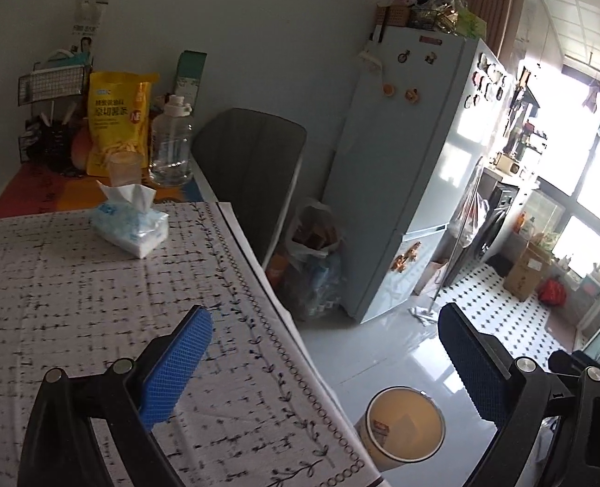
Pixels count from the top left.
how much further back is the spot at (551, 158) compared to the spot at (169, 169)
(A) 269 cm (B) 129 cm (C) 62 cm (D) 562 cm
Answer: B
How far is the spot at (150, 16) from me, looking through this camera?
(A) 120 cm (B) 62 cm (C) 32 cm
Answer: B
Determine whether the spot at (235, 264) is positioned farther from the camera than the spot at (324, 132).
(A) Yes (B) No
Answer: B
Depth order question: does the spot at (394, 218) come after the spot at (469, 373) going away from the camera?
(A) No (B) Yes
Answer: B
